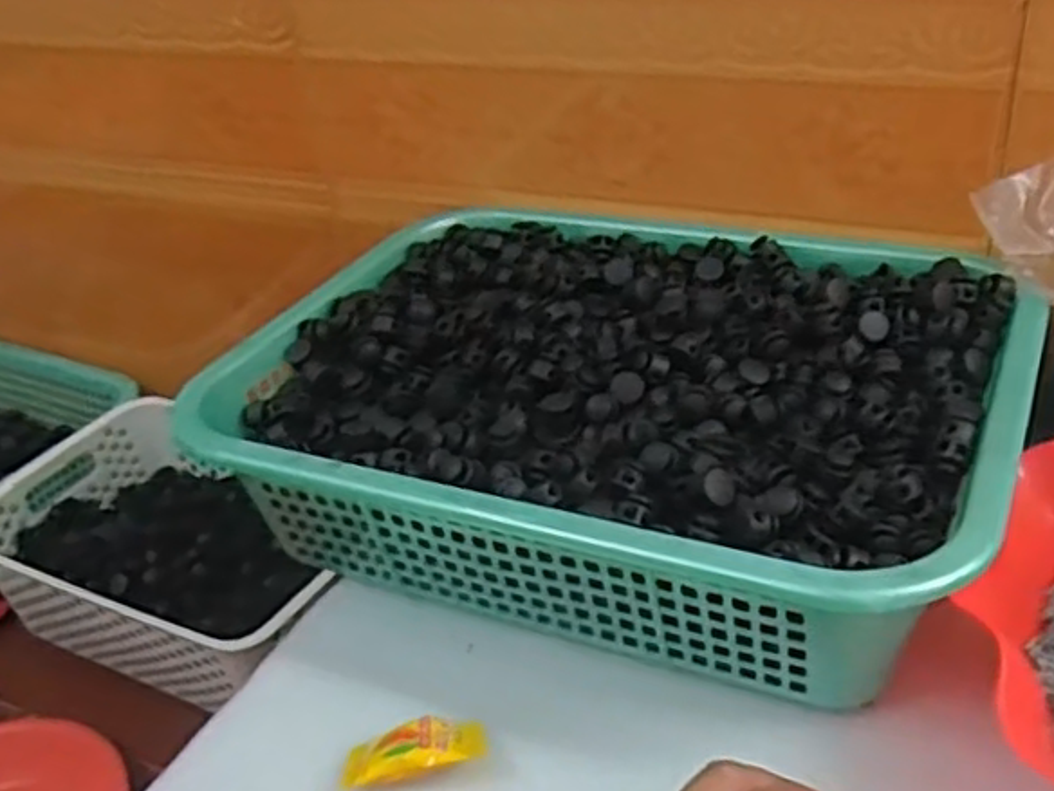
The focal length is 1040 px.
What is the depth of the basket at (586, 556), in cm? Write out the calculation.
Opposite edges: (177, 391), (995, 557)
True span: about 44.0 cm
Span in pixels = sqrt((995 - 177)^2 + (557 - 391)^2) = 835 px
Depth = focal length * true span / span in pixels = 1040 * 44.0 / 835 = 54.8 cm
